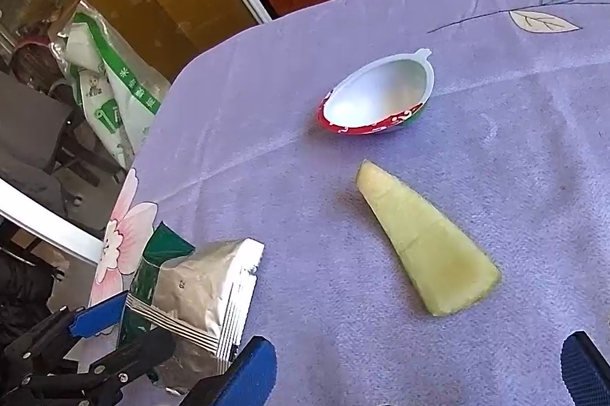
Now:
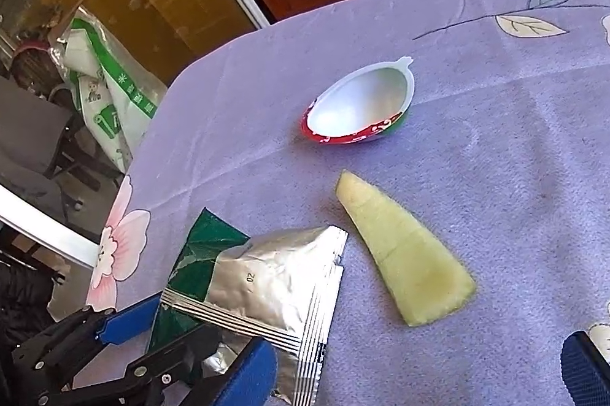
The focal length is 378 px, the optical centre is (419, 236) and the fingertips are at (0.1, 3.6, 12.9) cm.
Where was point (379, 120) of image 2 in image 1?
[399, 111]
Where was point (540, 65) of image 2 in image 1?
[555, 60]
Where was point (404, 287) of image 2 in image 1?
[426, 277]
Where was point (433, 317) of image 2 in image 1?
[457, 307]
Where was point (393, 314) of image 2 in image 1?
[416, 304]
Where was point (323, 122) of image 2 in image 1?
[339, 112]
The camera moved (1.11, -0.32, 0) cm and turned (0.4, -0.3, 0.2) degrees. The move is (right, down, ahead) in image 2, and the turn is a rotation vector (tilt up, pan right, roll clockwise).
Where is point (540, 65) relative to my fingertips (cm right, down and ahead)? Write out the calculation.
In image 1: (555, 60)
Lens distortion: too large to triangulate
Depth ≈ 20.7 cm
Right of the camera ≈ 7.4 cm
Down from the camera ≈ -10.5 cm
From the fingertips = (right, down, depth) - fingertips = (7.4, -10.5, 20.7) - (0.1, 3.6, 12.9) = (7.3, -14.1, 7.8) cm
Between the fingers? no
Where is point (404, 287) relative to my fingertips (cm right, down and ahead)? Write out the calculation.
In image 1: (426, 277)
Lens distortion: small
With the camera's turn undone = (426, 277) rotated by (-0.4, 0.3, -0.2) degrees = (428, 280)
Parallax in x = 428 - 404 = 24 px
Pixels from centre = 428 - 419 = 9 px
Depth = (focal length · move right - pixels from centre · move ahead) / parallax = (378 · 1.11 - 9 · 0) / 24 = (419.58 - 0) / 24 = 419.58 / 24 = 17.5 cm
Right of the camera = (x - centre x) · depth / focal length = (404 - 419) · 17.5 / 378 = -0.7 cm
Down from the camera = (y - centre y) · depth / focal length = (287 - 236) · 17.5 / 378 = 2.4 cm
From the fingertips = (right, down, depth) - fingertips = (-0.7, 2.4, 17.5) - (0.1, 3.6, 12.9) = (-0.8, -1.2, 4.6) cm
Between the fingers? no
